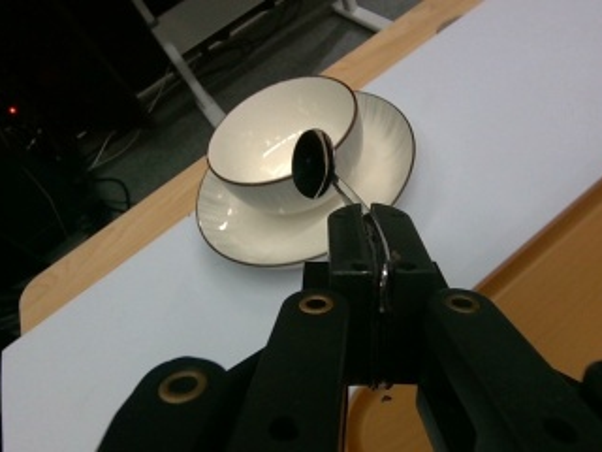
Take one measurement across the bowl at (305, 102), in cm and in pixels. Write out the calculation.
Real size ≈ 11.1 cm
Opposite edges: (238, 196), (347, 87)
Apparent size = √((347 - 238)² + (196 - 87)²) = 154 px
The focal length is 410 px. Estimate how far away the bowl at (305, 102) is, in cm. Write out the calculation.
Distance from the camera = focal length · real size / apparent size = 410 · 11.1 / 154 = 29.6 cm
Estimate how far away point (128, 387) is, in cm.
29.3
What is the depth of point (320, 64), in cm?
163.7
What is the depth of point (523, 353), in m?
0.062
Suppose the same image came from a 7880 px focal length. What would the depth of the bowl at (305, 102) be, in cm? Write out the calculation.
Distance from the camera = focal length · real size / apparent size = 7880 · 11.1 / 154 = 568.0 cm
